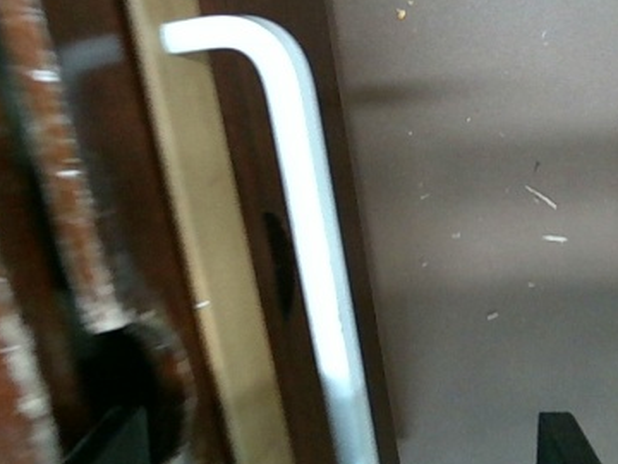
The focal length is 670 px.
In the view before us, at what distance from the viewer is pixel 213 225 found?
17.3 cm

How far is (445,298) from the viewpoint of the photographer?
0.328 meters

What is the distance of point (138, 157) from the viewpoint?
153 millimetres

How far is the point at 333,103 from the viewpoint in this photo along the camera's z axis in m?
0.301

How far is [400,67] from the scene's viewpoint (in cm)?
29.8

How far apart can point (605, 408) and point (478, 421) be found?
64 mm

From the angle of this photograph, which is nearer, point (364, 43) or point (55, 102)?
point (55, 102)

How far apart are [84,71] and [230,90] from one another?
0.167 ft

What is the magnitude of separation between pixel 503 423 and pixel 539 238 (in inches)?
4.07

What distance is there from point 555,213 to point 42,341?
0.230m

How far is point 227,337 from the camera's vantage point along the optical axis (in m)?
0.174

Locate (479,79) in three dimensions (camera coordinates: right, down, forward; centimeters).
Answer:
(7.6, -6.8, 28.8)

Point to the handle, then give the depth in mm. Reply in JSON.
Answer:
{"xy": [313, 272], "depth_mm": 172}

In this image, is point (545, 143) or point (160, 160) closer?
point (160, 160)

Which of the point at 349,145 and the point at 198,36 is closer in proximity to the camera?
the point at 198,36

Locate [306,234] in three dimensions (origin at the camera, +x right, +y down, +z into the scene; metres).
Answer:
(0.000, 0.000, 0.170)

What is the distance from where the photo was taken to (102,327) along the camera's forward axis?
0.147 meters

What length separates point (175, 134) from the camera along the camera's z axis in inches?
6.37
